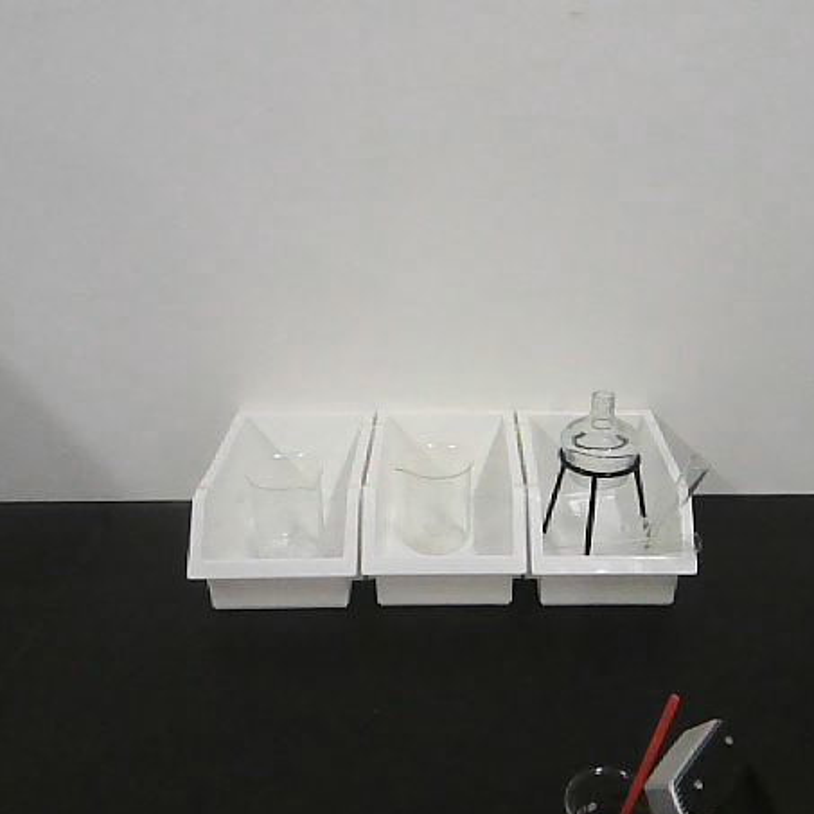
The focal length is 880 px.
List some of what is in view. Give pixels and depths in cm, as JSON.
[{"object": "black wire tripod stand", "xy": [592, 475], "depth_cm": 86.0}, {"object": "glass flask on tripod", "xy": [599, 451], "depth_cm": 88.5}, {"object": "clear glass funnel", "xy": [671, 475], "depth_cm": 88.8}]
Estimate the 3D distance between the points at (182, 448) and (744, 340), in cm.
64.8
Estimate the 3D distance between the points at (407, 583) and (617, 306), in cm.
37.2
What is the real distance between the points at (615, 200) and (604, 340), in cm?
15.1
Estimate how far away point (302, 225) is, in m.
0.915
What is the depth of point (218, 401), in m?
0.993
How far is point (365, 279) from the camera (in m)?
0.940
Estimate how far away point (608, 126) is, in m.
0.881
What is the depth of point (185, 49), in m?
0.850
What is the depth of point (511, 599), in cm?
85.0
